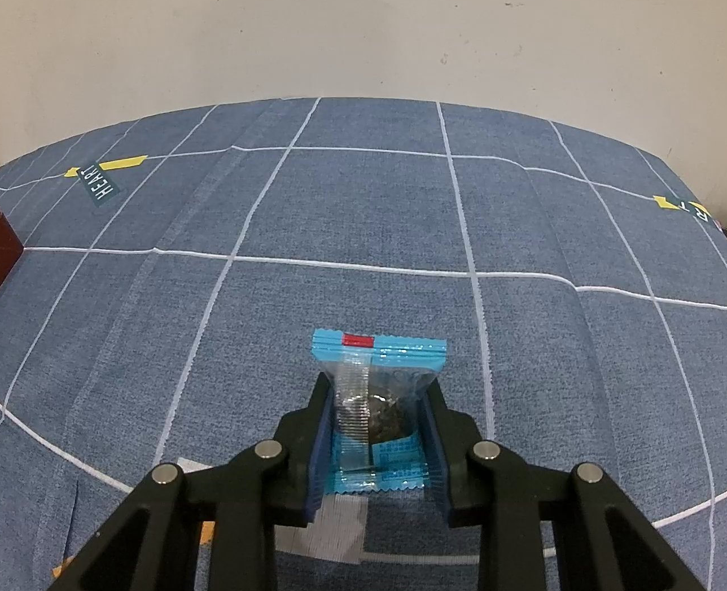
So how far away from us is the light-blue packet in this picture? (in cm) Reply in plain English.
=> I'd estimate 10.9 cm.
If you measured from the camera, would the surface at (652, 336) or the surface at (628, 162) be closer? Reply in plain English.
=> Going with the surface at (652, 336).
Could you check which is nearer to the camera, the surface at (621, 337) or the surface at (649, 409)? Reply in plain English.
=> The surface at (649, 409) is closer.
